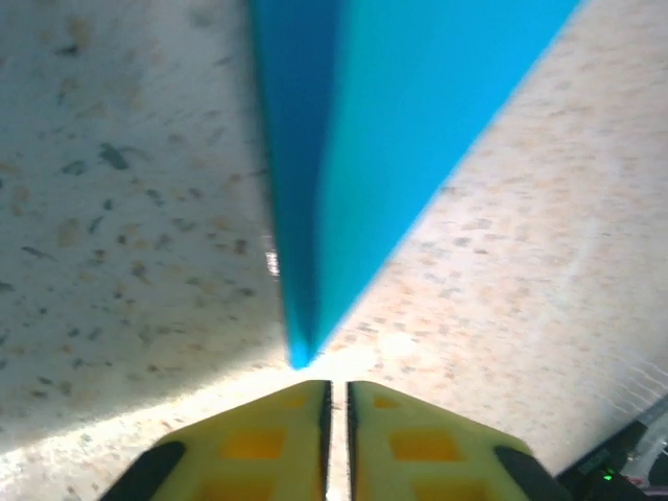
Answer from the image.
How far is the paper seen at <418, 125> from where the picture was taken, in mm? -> It's about 97 mm away.
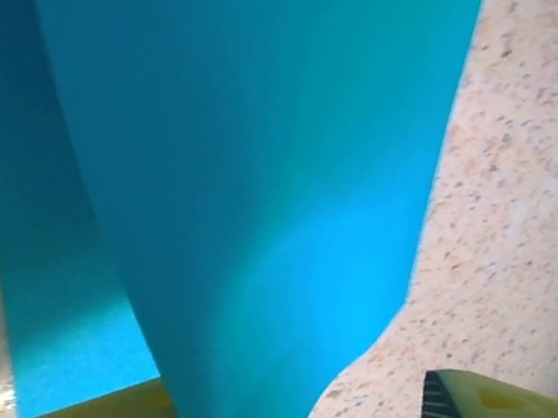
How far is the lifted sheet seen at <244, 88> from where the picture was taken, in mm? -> It's about 94 mm away.
